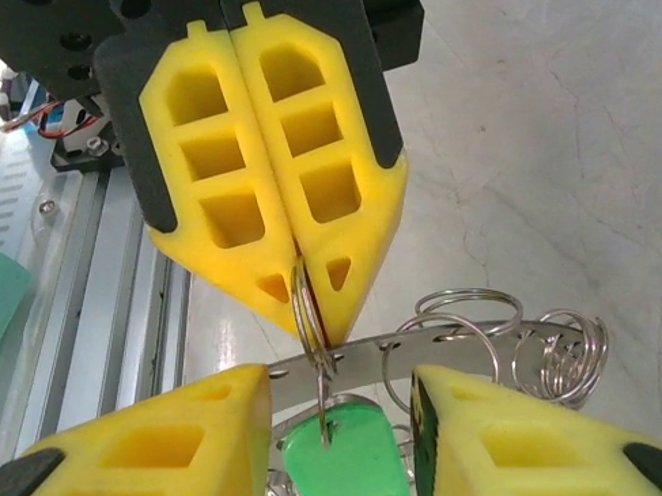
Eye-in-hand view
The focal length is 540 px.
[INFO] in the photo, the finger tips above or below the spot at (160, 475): above
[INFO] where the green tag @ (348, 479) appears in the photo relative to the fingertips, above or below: below
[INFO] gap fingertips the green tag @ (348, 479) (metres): 0.026
